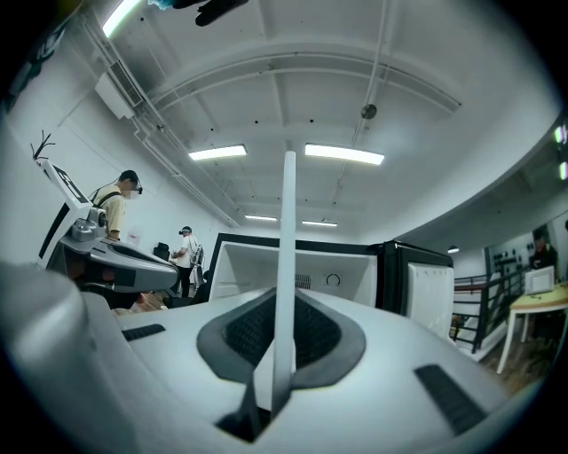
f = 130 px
**Question:** At what distance from the camera does the surface at (390, 161) appear in centimeters?
**Answer:** 244

**Question:** At what distance from the camera does the surface at (172, 135) appear in centimeters?
**Answer:** 186

**Question:** At what distance from the camera does the surface at (335, 187) appear in centimeters?
**Answer:** 367

**Question:** At what distance from the camera does the surface at (309, 261) appear in centimeters?
**Answer:** 33

